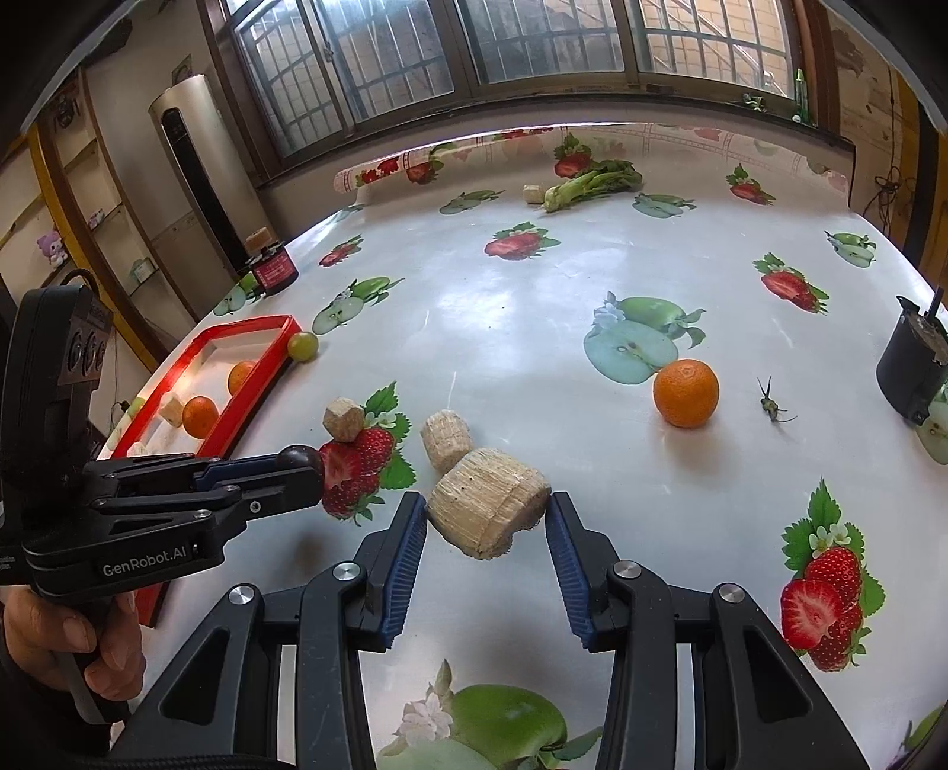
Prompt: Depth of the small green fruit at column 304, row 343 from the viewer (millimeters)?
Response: approx. 278 mm

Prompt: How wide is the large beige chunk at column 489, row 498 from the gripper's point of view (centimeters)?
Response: approx. 3.4 cm

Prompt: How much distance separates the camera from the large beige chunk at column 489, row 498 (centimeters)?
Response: approx. 10.6 cm

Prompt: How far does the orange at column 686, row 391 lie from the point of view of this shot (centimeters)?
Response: approx. 15.5 cm

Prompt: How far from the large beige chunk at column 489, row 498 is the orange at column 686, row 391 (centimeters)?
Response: approx. 11.2 cm

